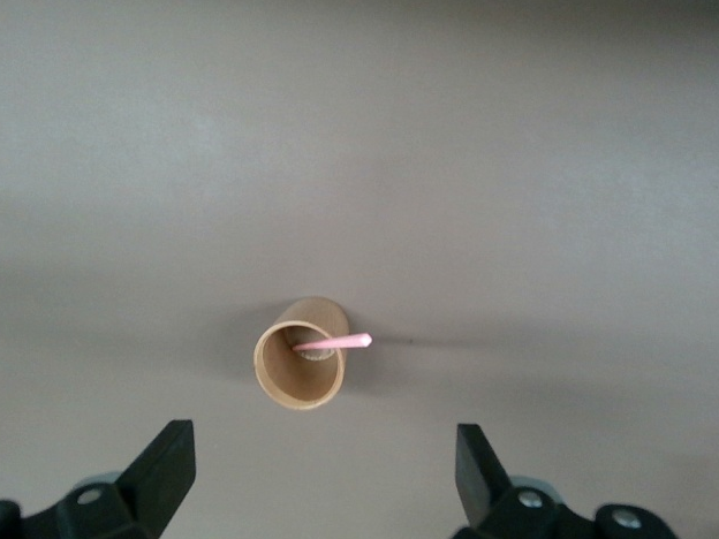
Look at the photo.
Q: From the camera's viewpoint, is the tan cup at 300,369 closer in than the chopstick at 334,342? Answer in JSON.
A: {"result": false}
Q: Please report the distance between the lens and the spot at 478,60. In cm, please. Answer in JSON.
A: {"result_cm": 47.6}
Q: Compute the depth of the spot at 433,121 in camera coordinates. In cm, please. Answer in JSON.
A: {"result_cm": 48.5}
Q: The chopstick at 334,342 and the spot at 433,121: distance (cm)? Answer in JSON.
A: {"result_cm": 27.0}
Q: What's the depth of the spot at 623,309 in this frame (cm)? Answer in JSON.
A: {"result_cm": 50.9}
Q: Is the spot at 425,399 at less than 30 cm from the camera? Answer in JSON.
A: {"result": false}
